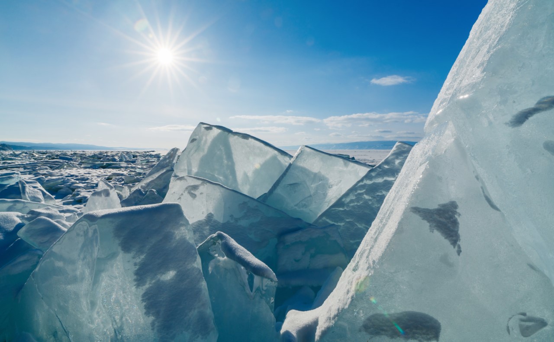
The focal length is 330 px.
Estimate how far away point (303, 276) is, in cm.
157.0
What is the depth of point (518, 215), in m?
0.90
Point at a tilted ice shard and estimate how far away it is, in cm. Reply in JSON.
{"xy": [231, 215], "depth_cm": 176.3}
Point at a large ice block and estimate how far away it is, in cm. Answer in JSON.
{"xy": [118, 282], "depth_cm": 109.7}
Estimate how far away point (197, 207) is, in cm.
180.5
